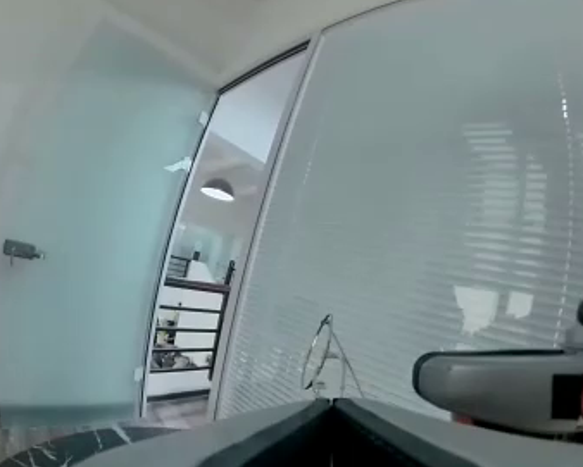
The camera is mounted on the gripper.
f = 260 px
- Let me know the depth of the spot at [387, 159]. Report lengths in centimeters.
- 71.0 cm.
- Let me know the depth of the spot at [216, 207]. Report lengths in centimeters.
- 339.4 cm.
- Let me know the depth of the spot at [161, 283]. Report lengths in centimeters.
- 168.6 cm.
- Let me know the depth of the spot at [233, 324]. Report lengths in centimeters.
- 93.3 cm.
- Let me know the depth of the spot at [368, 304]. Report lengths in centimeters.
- 62.0 cm.
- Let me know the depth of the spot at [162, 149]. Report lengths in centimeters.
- 164.5 cm.
